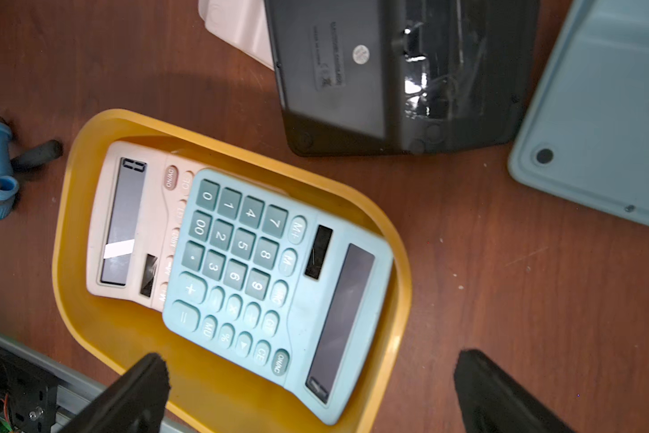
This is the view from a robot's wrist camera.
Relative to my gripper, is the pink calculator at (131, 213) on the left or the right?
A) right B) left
B) left

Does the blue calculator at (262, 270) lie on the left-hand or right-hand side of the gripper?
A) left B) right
A) left

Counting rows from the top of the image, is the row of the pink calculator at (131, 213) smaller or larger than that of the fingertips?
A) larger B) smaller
B) smaller

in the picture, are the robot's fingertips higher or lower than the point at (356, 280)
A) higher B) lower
B) lower

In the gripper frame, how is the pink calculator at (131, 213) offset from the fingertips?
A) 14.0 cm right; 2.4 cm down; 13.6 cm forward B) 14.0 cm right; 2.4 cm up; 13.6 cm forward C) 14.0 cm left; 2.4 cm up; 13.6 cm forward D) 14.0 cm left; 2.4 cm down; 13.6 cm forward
D) 14.0 cm left; 2.4 cm down; 13.6 cm forward

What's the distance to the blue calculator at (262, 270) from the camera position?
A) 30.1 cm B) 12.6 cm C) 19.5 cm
C) 19.5 cm

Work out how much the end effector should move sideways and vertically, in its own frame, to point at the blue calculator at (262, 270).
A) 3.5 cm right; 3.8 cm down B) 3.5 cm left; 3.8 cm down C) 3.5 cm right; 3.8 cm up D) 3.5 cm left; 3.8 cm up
B) 3.5 cm left; 3.8 cm down

